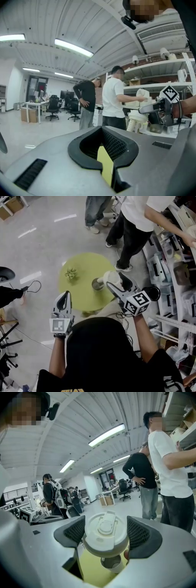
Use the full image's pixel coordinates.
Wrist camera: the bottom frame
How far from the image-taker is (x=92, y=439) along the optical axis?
1.74 m

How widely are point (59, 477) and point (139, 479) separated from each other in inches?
212.17

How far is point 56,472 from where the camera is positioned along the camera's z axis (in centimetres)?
333.4

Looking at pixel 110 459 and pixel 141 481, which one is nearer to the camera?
pixel 141 481

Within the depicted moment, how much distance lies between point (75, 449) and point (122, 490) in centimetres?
312.6

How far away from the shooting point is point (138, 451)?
2891 millimetres

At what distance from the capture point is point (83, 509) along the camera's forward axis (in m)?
3.39

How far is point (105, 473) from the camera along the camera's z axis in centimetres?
515.7

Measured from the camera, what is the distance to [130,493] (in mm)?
3627

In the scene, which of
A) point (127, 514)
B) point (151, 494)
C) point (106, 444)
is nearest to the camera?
point (151, 494)

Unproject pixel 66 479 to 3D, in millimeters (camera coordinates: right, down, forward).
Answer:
(-3021, -950, 5269)

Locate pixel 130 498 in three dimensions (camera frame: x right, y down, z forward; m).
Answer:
(1.732, 0.459, 2.776)

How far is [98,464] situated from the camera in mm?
4469

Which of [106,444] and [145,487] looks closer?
[145,487]

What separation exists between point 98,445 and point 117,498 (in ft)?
10.59

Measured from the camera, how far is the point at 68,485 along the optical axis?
525.1cm

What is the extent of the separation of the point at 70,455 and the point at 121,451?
3.02 metres
